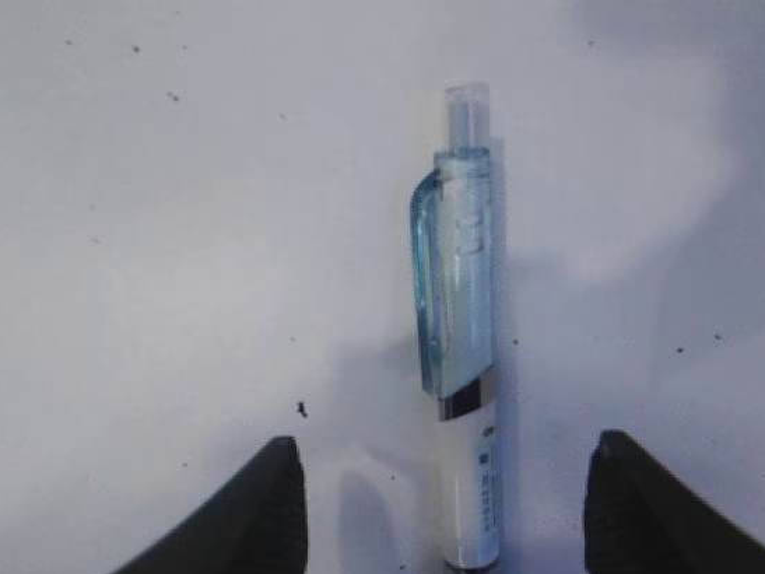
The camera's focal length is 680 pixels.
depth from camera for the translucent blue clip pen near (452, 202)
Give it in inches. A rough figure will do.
Roughly 5 inches.
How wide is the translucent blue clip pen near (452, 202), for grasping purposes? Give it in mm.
Best guess: 15 millimetres.
